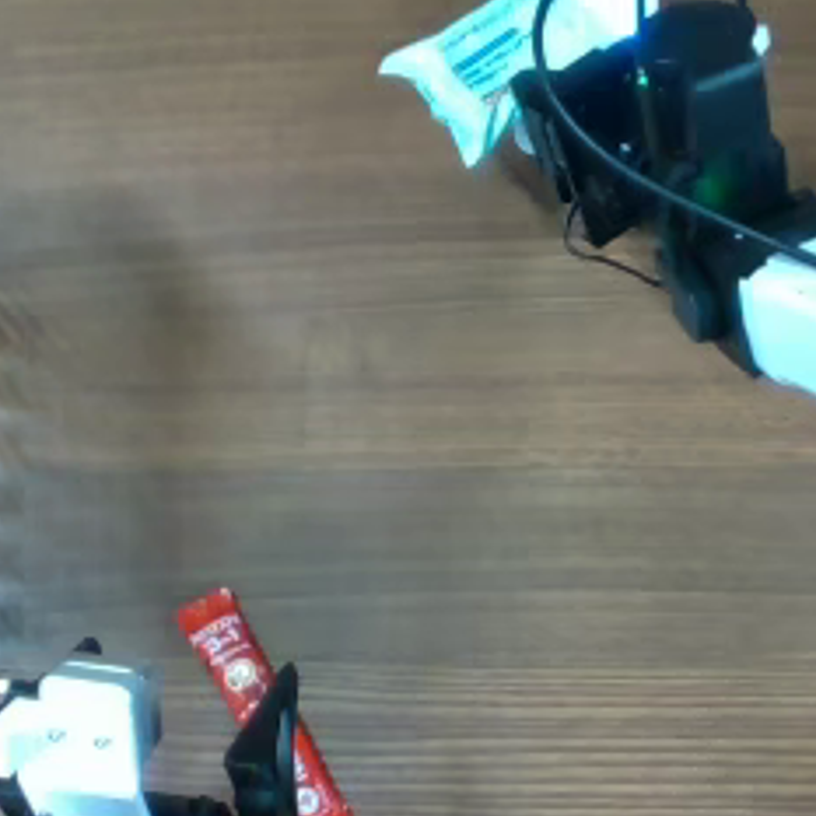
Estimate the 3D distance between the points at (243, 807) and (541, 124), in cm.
39.5
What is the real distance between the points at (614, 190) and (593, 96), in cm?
5.2
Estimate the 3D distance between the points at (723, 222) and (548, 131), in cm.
12.9
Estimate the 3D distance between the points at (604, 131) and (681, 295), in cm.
13.5
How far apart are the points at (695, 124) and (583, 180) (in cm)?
13.8
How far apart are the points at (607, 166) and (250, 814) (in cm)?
38.3
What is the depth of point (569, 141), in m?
0.85
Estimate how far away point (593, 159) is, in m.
0.85
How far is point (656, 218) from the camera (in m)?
0.82
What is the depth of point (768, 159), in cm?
76.4
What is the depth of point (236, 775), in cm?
70.0
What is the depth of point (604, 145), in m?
0.84
